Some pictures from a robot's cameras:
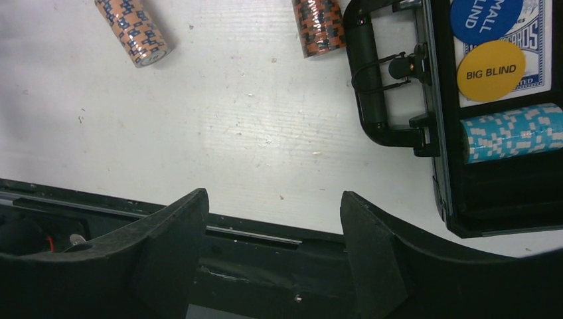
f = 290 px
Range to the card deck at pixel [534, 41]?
22.0 cm
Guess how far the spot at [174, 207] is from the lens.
11.5 cm
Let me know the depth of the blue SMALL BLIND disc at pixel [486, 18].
21.7 cm
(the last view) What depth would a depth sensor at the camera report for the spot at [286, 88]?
30.0 cm
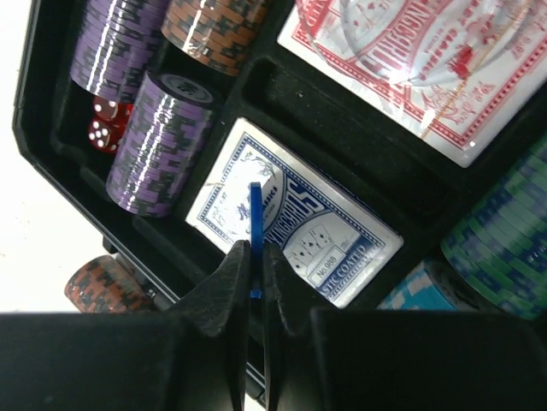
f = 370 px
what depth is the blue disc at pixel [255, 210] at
14.5 cm
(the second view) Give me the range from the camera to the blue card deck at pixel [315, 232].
16.9 cm
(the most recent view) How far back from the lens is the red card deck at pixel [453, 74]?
12.6 cm
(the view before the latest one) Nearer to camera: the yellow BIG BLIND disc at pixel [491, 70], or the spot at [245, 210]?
the yellow BIG BLIND disc at pixel [491, 70]
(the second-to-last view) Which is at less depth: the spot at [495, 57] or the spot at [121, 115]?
the spot at [495, 57]
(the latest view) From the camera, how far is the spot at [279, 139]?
17.1 cm
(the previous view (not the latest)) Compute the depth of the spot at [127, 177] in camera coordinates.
38.7 cm
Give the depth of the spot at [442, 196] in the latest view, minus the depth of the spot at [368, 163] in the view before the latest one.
-15.5 cm
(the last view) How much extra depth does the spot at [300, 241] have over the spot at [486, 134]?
4.3 cm
